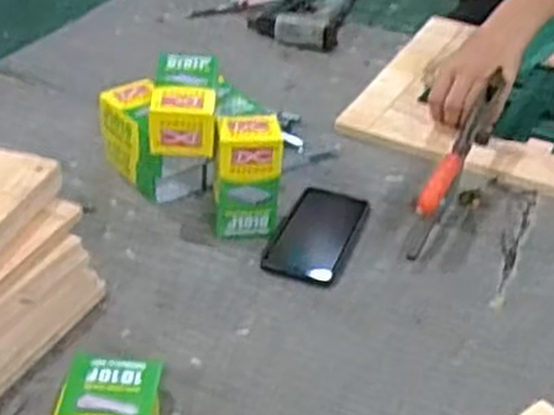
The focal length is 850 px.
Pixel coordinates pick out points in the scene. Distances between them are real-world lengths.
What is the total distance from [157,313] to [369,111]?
464 millimetres

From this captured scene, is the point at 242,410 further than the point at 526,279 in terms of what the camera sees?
No

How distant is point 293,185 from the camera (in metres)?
0.994

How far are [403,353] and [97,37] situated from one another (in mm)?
747

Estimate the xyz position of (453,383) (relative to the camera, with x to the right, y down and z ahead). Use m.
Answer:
(0.154, 0.155, 0.743)

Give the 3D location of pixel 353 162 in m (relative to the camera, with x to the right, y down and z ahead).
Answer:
(0.092, -0.054, 1.045)

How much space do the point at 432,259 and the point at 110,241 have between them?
336 millimetres

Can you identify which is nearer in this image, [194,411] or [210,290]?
[194,411]

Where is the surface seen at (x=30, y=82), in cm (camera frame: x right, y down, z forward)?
(-32.9, -16.7, 114.7)

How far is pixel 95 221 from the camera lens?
916 millimetres

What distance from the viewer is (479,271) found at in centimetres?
87.9

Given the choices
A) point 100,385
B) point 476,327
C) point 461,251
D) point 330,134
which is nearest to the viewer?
point 100,385

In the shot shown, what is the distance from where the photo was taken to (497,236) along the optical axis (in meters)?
0.930

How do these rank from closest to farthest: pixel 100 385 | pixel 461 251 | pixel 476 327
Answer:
1. pixel 100 385
2. pixel 476 327
3. pixel 461 251

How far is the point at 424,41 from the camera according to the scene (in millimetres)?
1313

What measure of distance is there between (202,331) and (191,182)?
238 mm

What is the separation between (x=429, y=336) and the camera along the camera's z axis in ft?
2.601

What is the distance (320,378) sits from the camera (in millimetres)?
734

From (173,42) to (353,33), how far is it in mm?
286

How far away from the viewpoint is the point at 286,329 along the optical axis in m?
0.792

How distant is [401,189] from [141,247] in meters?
0.313

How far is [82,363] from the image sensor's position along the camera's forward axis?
697mm

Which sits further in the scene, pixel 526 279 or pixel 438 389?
pixel 526 279
